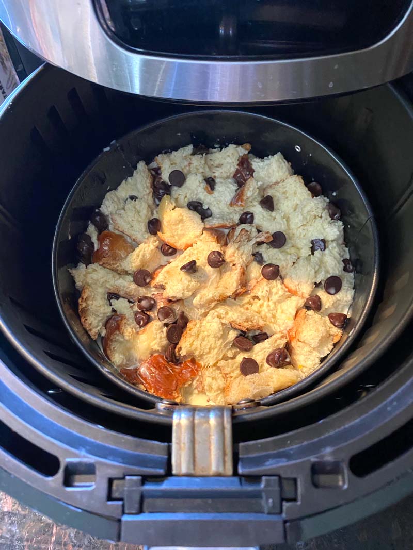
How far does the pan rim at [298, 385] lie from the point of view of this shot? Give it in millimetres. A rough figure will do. The depth at the pan rim at [298, 385] is 352 millimetres.
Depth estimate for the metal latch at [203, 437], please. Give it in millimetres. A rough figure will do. From where the picture was taken, the metal latch at [203, 437] is about 294 millimetres away.
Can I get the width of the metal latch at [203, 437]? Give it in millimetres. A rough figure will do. The span of the metal latch at [203, 437] from edge to edge is 34 millimetres.
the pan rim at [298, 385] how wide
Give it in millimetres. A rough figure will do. The breadth of the pan rim at [298, 385] is about 195 millimetres.
